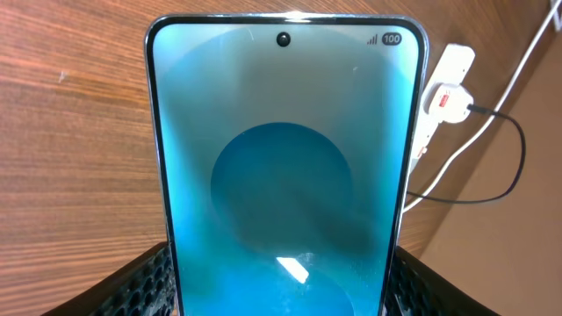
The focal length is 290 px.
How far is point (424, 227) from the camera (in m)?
0.71
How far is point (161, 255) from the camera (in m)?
0.08
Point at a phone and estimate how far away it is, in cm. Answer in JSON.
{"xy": [285, 89], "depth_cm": 7.4}
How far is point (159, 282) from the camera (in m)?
0.08
